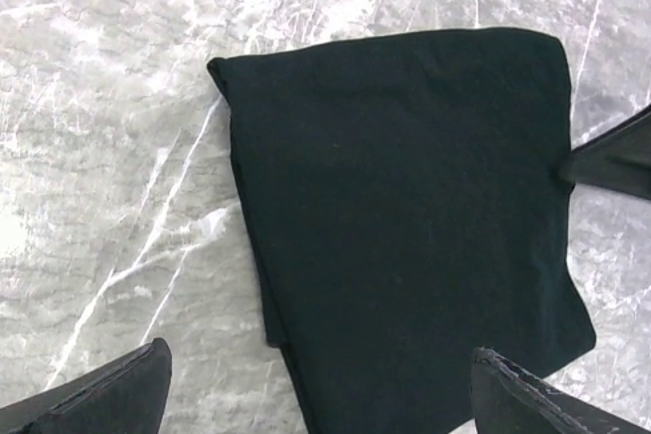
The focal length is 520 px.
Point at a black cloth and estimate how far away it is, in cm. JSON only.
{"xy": [404, 198], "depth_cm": 34.9}
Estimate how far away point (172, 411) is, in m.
0.275
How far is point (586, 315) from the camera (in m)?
0.451
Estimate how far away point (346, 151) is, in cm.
32.5
